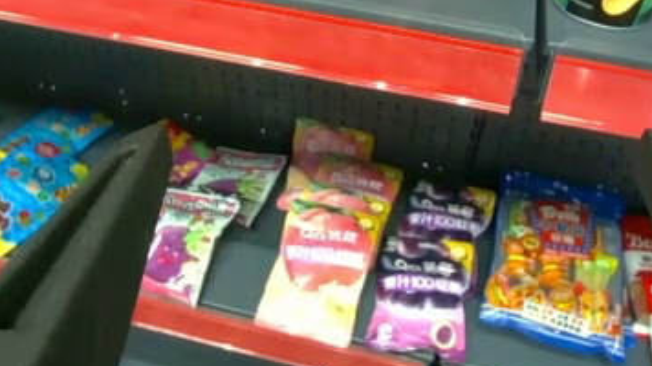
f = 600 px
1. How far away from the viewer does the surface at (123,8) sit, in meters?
About 0.406 m.
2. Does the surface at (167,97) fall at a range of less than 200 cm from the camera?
Yes
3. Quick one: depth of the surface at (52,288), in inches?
Depth: 3.3 in.
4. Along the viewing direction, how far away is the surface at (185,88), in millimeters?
I'd say 842 mm.
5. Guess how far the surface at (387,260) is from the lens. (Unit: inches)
About 28.4 in from the camera.
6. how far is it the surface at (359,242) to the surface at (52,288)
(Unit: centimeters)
Best guess: 63.2 cm.
